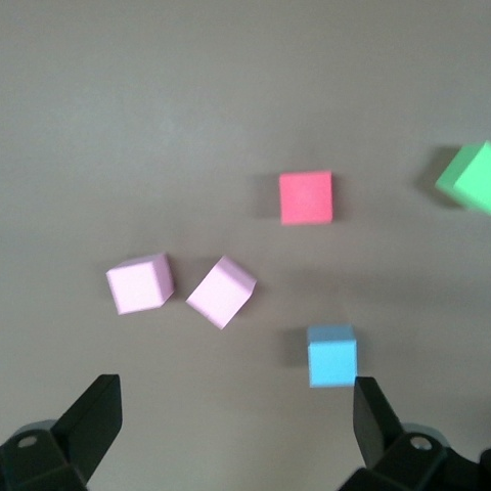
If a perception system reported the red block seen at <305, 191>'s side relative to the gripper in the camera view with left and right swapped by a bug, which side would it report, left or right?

left

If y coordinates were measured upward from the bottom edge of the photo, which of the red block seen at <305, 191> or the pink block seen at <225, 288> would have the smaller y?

the pink block

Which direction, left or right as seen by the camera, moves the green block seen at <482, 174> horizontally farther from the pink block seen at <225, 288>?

right

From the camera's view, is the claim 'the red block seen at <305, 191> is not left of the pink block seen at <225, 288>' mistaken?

no

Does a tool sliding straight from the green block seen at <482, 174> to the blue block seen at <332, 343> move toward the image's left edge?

yes

